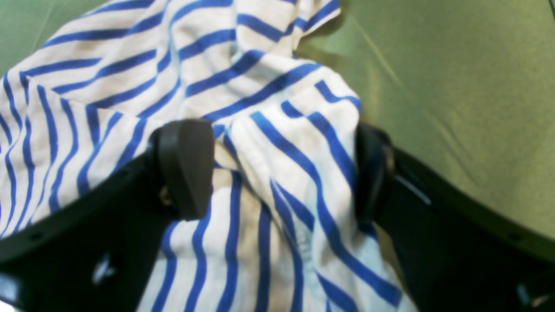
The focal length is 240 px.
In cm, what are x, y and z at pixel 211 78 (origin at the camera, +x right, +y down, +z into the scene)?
(-3.7, -4.4, 13.3)

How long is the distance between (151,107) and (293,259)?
11.2cm

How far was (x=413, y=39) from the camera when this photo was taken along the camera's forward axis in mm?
143

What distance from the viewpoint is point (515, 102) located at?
0.406 feet

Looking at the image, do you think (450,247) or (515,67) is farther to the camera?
(515,67)

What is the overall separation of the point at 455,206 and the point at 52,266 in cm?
9.0

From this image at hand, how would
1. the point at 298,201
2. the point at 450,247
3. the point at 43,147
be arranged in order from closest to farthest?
the point at 450,247 → the point at 298,201 → the point at 43,147

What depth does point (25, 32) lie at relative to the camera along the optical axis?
0.711 ft

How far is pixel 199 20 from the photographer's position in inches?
6.05

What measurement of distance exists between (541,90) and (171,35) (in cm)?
21.9

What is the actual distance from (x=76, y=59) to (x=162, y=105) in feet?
0.374

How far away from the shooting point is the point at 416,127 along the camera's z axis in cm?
13.1

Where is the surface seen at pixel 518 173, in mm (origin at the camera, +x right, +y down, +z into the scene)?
(119, 9, 116)

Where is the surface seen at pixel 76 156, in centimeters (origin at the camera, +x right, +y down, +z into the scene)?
(-11.7, 0.0, 13.6)

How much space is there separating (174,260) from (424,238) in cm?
10.7

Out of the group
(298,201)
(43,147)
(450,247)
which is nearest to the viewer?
(450,247)

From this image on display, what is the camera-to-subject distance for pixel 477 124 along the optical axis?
0.410ft

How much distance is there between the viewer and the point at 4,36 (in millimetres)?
222

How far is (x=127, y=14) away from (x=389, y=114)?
0.672 ft

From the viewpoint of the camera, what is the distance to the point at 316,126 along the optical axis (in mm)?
105

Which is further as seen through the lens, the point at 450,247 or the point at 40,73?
the point at 40,73

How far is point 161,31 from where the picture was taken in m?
0.172
